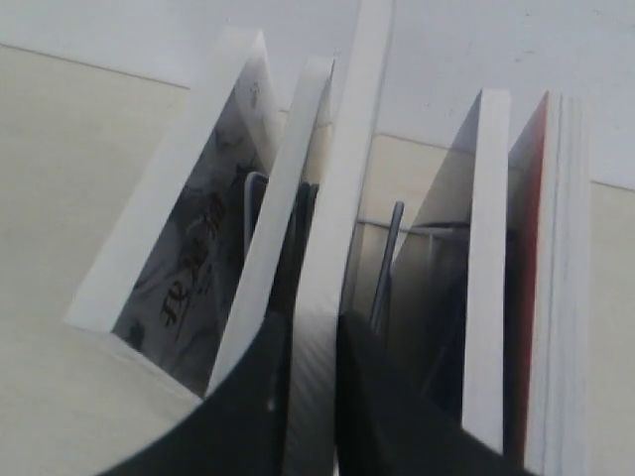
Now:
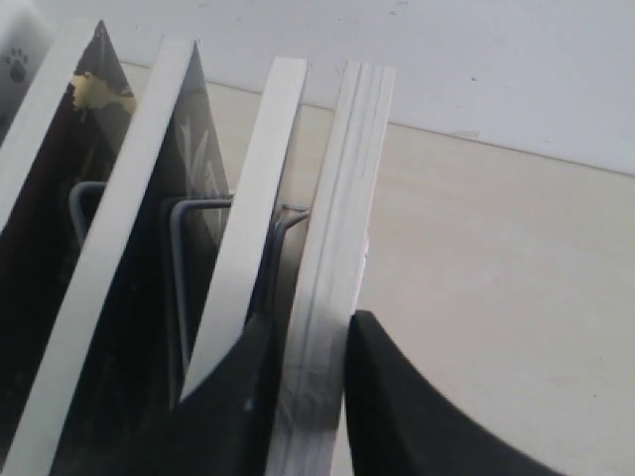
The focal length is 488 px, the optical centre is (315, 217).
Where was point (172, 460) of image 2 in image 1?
on the gripper
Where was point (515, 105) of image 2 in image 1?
[622, 143]
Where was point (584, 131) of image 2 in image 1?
out of view
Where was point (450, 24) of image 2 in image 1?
[571, 69]
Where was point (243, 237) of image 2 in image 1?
[489, 224]
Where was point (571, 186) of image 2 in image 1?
out of view
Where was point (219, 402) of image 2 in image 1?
on the gripper
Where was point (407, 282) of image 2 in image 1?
hidden
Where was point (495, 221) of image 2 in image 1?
[602, 252]
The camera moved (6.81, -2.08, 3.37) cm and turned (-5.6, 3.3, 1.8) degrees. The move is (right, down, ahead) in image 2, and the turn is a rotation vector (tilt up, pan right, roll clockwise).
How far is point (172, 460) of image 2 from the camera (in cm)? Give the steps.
Same point in image 1: it moves with the camera, so can't triangulate
Estimated depth ≈ 6.1 cm
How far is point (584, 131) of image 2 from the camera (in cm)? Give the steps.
Same point in image 1: out of view, so can't triangulate
Estimated depth ≈ 35.3 cm
